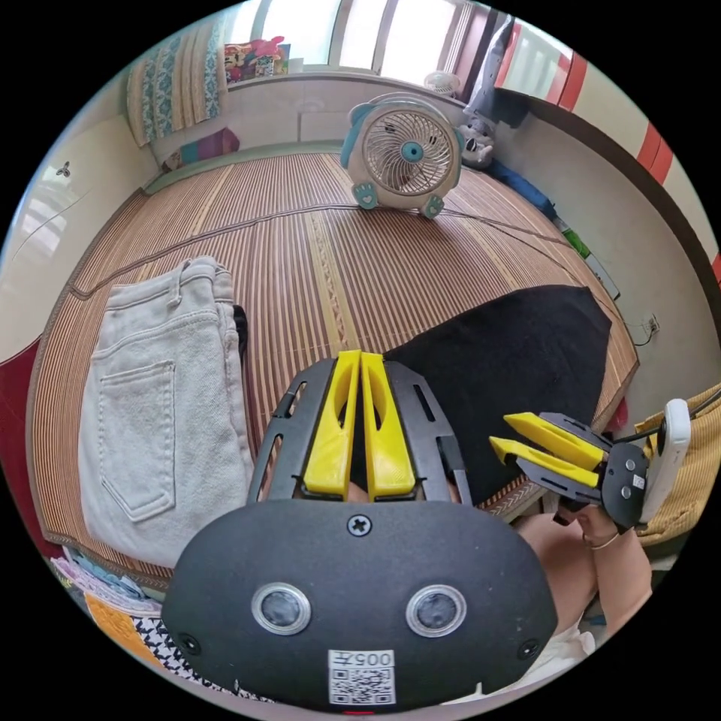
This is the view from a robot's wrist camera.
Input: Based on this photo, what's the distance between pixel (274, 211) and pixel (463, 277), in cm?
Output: 49.5 cm
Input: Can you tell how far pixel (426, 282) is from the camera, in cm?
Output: 37.7 cm
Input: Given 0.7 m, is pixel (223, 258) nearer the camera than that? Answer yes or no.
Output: Yes
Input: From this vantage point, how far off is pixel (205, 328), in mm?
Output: 167 mm
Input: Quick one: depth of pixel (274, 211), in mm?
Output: 436 mm
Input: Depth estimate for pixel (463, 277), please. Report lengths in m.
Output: 0.403 m
